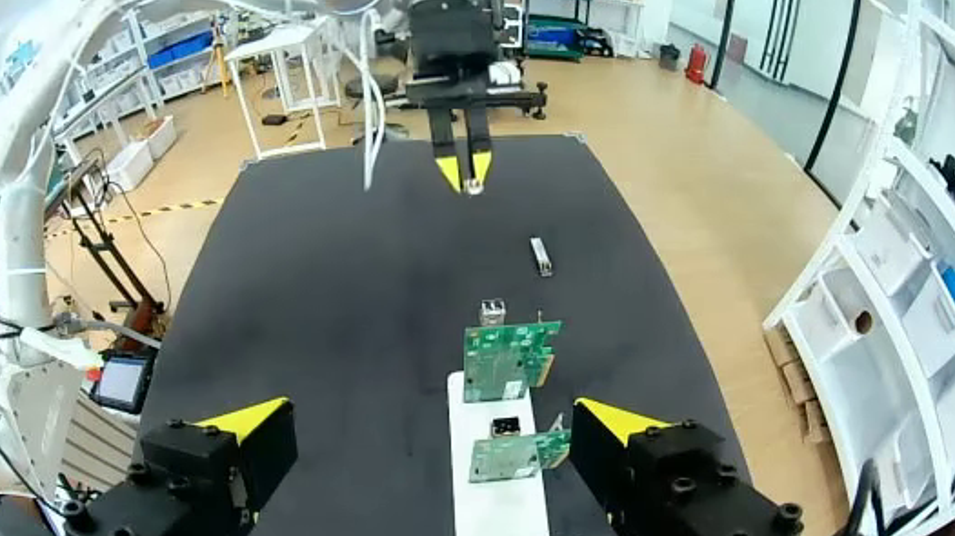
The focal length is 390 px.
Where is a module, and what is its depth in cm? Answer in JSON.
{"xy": [504, 357], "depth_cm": 27.5}
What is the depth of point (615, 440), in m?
0.08
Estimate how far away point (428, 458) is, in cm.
32.5
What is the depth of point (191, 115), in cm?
295.5
